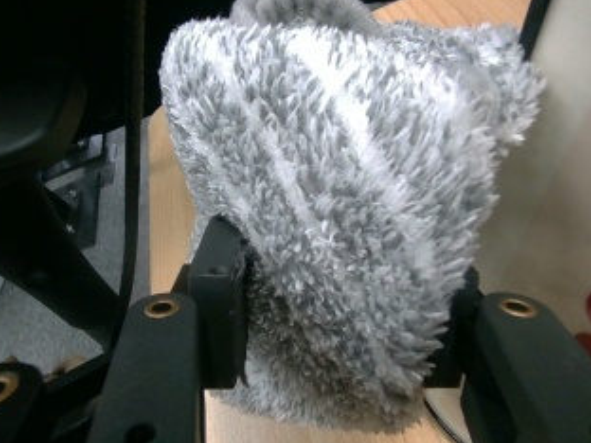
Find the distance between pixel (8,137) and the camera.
The camera is 19.7cm from pixel (8,137).
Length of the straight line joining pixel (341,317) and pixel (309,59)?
About 4.6cm apart.
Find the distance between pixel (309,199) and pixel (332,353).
Roughly 3.1cm.
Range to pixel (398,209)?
It's about 7.0cm away.
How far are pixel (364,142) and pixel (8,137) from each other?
Best guess: 20.2cm.
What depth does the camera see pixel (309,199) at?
Pixel (309,199) sits about 7.4cm away.
